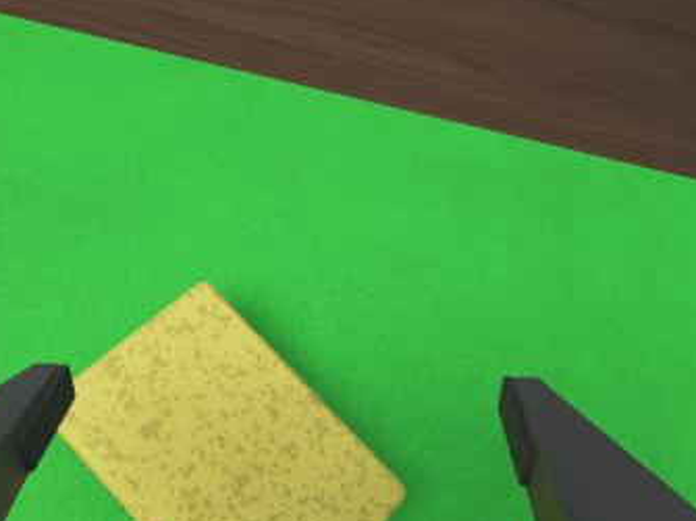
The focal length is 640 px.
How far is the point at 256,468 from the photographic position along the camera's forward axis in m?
0.208

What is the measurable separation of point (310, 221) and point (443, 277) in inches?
2.66

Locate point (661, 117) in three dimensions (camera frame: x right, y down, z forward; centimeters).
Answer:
(69.0, -31.5, 140.7)

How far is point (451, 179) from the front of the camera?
1.072 ft

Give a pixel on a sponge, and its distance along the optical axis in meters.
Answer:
[225,447], 0.208 meters

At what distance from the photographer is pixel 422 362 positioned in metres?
0.276

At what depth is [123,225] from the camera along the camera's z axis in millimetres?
262

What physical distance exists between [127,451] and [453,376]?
0.140m

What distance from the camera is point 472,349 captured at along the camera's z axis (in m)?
0.287

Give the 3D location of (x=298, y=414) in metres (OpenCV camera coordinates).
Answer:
(-0.017, 0.053, 0.220)

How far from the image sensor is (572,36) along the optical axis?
1.438 meters

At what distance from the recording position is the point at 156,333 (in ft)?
0.713

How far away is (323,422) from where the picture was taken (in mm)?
222
